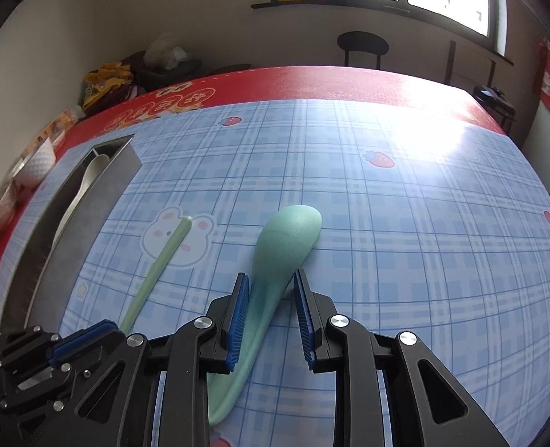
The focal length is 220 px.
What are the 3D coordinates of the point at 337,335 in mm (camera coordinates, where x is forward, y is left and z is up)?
(72, -23, -40)

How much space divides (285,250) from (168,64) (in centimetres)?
111.0

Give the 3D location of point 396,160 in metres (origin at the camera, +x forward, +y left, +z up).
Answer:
(0.183, -0.114, 0.059)

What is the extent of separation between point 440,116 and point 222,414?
15.90 inches

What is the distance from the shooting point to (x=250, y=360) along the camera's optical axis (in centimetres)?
10.0

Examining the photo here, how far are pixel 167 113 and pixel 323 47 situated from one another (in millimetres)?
951

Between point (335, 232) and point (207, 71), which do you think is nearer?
point (335, 232)

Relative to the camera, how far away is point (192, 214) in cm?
17.0

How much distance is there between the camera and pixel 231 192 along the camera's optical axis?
7.06 inches

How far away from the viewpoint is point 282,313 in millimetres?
118

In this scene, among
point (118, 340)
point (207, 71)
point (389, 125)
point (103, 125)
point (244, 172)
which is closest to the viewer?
point (118, 340)

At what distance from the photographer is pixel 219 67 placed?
3.187 ft

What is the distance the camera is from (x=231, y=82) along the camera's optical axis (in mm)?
368

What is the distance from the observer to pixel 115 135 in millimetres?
317

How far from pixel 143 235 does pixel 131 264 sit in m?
0.028

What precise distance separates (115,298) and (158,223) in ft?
0.237

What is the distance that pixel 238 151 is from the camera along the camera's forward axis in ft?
0.698

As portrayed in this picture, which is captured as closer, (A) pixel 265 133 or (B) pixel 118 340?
(B) pixel 118 340

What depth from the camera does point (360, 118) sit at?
0.763 feet

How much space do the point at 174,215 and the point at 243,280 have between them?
0.319 feet

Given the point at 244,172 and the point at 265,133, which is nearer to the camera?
the point at 244,172

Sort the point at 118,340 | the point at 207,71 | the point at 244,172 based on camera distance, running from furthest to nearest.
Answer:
1. the point at 207,71
2. the point at 244,172
3. the point at 118,340

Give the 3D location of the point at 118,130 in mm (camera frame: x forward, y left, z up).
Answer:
(332, 302, 184)
